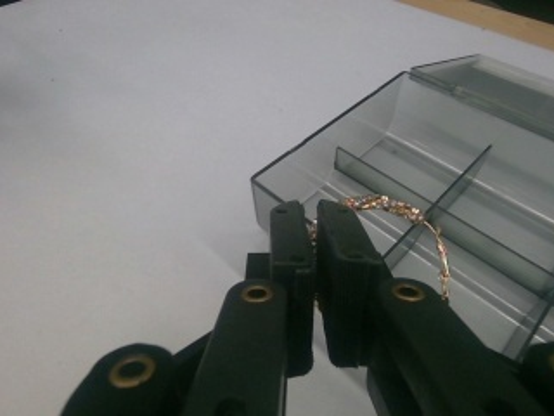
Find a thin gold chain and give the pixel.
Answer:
(407, 215)

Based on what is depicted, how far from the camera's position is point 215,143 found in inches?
10.01

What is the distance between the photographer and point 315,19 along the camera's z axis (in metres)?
0.372

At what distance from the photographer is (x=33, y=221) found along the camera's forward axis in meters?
0.212

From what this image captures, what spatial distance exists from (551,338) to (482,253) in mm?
43

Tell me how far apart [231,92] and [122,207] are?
0.420ft

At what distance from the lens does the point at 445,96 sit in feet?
0.702

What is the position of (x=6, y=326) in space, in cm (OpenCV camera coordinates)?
(-12.7, 5.6, 17.2)

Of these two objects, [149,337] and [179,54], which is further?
[179,54]

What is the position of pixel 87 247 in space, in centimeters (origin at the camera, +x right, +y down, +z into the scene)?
(-10.3, 2.1, 20.1)

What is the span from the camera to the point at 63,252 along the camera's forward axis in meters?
0.199

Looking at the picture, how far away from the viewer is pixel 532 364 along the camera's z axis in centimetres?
5.1

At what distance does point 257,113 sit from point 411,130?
10.7 centimetres

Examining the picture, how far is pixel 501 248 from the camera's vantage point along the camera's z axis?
0.169 meters

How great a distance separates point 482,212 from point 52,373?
227 mm

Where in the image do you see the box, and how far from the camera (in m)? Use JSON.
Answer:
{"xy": [508, 174], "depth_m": 0.211}

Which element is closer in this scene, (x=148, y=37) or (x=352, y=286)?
(x=352, y=286)

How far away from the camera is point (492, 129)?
0.677 ft

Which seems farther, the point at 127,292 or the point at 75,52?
the point at 75,52
